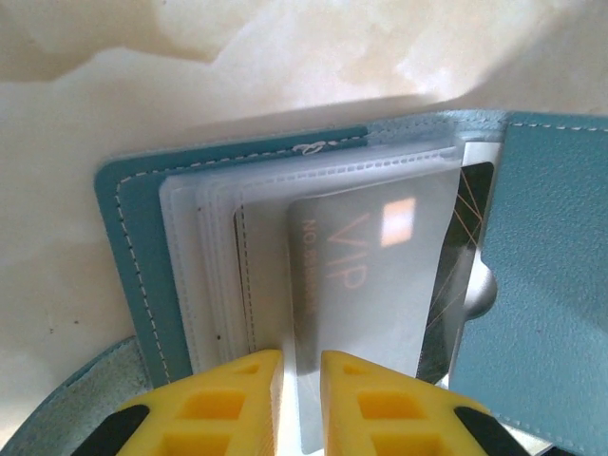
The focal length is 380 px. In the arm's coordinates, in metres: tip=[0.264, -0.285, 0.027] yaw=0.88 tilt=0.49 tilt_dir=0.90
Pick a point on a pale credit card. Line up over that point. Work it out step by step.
Pale credit card: at (370, 286)
Where the gripper would land: (299, 365)
Offset right in the picture ~ 0.018 m
Offset up in the picture ~ 0.020 m
Picture right, in the arm's axes = (cos(yaw), sin(yaw)) = (cos(0.88), sin(0.88)) = (0.637, 0.771)
Picture up, in the arm's axes = (-sin(yaw), cos(yaw)) = (-0.771, 0.637)
Move = offset right * picture right + offset up * picture up = 0.018 * (0.637, 0.771) + 0.020 * (-0.771, 0.637) = (-0.004, 0.027) m
New position = tip + move = (0.264, -0.285) + (-0.004, 0.027) = (0.260, -0.258) m
Length of the move = sqrt((-0.004)**2 + 0.027**2) = 0.027 m
Already lined up (within 0.02 m)? 0.027 >= 0.02, so no
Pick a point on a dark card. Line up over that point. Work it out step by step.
Dark card: at (465, 237)
Where the gripper would land: (299, 365)
Offset right in the picture ~ 0.045 m
Offset up in the picture ~ 0.029 m
Picture right, in the arm's axes = (cos(yaw), sin(yaw)) = (cos(0.88), sin(0.88)) = (0.637, 0.771)
Picture up, in the arm's axes = (-sin(yaw), cos(yaw)) = (-0.771, 0.637)
Move = offset right * picture right + offset up * picture up = 0.045 * (0.637, 0.771) + 0.029 * (-0.771, 0.637) = (0.006, 0.053) m
New position = tip + move = (0.264, -0.285) + (0.006, 0.053) = (0.270, -0.232) m
Length of the move = sqrt(0.006**2 + 0.053**2) = 0.053 m
Already lined up (within 0.02 m)? 0.053 >= 0.02, so no
